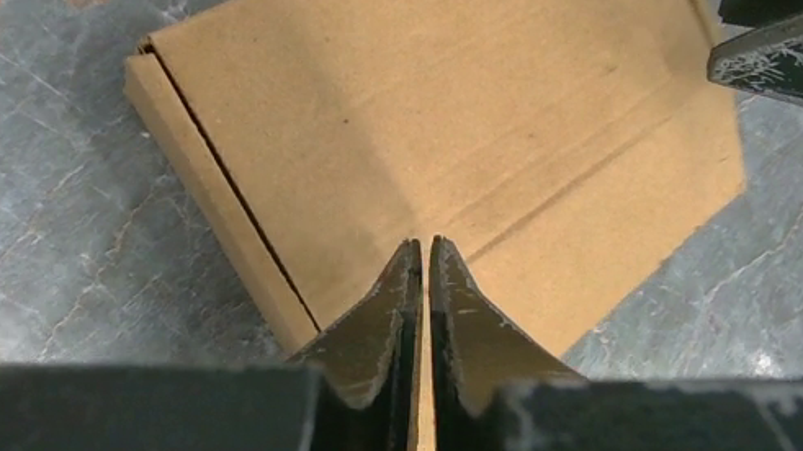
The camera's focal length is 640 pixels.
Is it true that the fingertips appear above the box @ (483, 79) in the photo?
No.
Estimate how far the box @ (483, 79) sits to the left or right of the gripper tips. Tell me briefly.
About 0.017 m right, I think.
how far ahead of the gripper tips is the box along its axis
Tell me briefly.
0.060 m or so.
